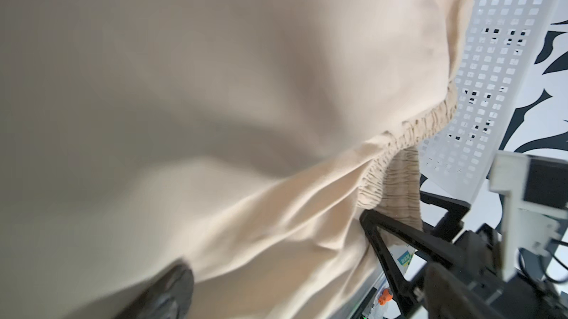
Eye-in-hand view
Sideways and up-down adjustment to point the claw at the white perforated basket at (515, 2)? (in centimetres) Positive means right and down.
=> (25.1, -10.1)
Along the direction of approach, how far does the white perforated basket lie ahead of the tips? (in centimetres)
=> 25.5
